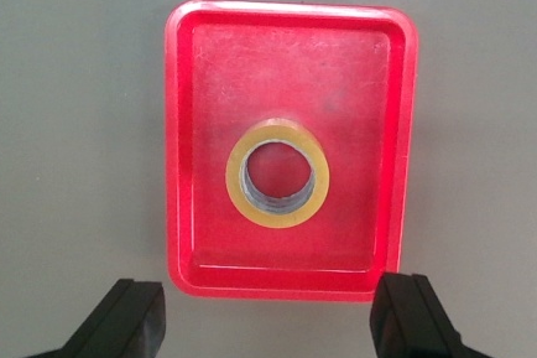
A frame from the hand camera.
Edge to edge, how wide is the red tray at (326, 73)? Use meters.

0.264

Let me know the depth of the tape at (270, 212). Use meters.

0.515

open gripper how much for the tape at (270, 212)? Use meters.

0.107

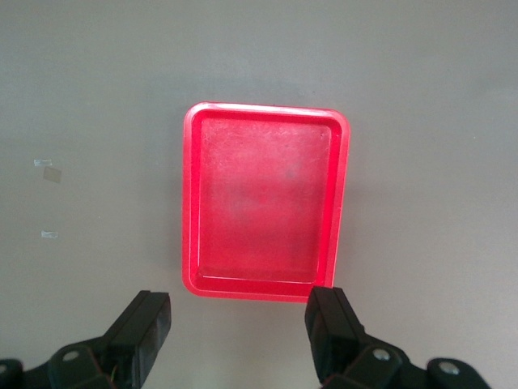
Let me know the depth of the red tray at (265, 166). Use meters.

0.535

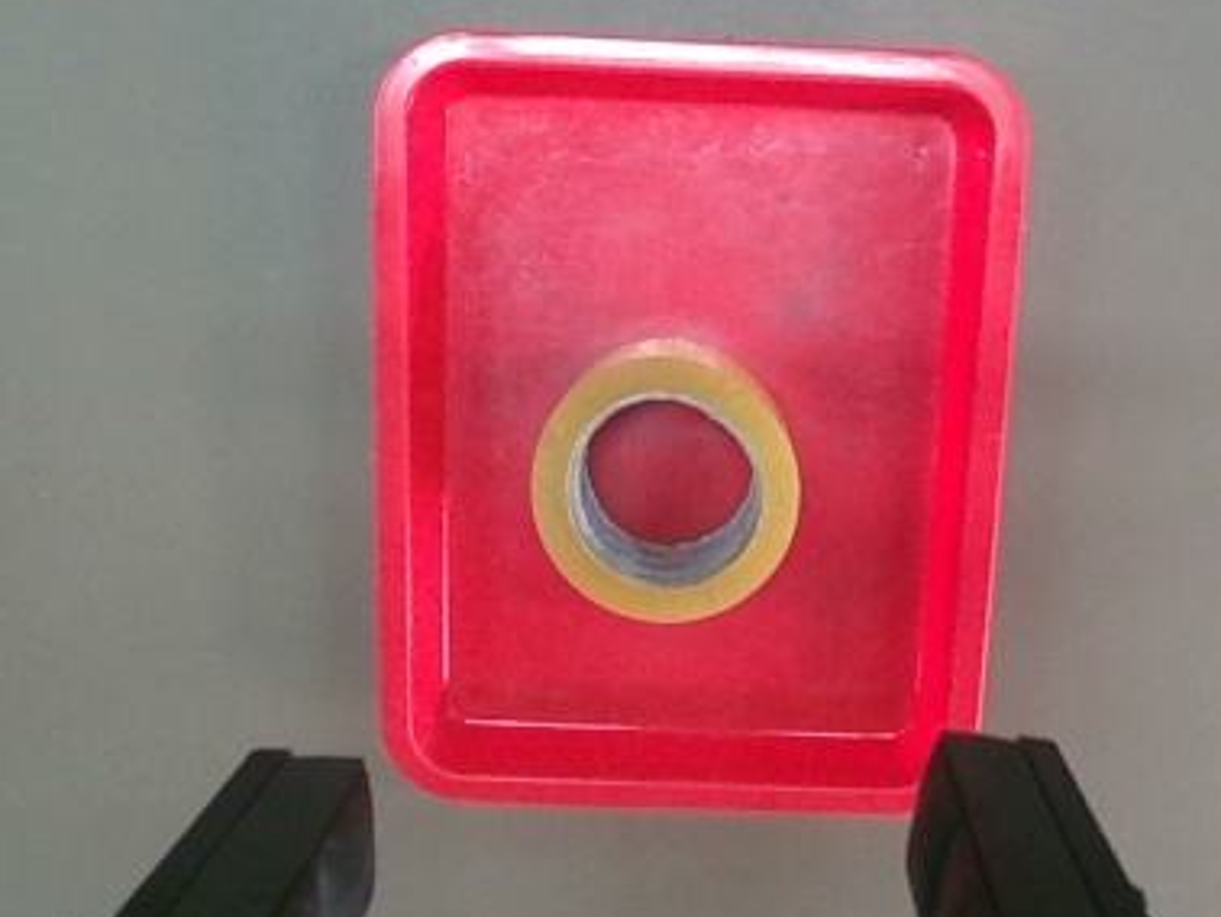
Let me know the depth of the red tray at (747, 240). Use meters.

0.541

